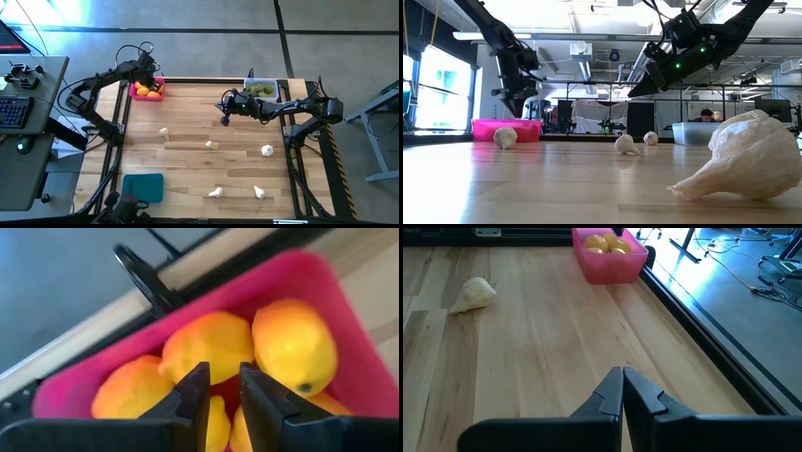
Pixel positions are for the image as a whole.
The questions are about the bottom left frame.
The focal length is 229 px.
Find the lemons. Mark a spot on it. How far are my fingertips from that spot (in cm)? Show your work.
Where the fingertips would meet: at (227, 374), depth ≈ 11.0 cm
Lemons: at (293, 346), depth ≈ 12.4 cm
Ahead = object depth - fingertip depth = 12.4 - 11.0 = 1.4 cm
Right of the fingertips ≈ 3.7 cm
Down from the fingertips ≈ -1.2 cm
Distance = √(ahead² + right² + down²) = √(1.4² + 3.7² + (-1.2)²) = 4.1 cm
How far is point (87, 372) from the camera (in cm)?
14.4
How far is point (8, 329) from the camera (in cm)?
111.7
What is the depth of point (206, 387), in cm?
8.1
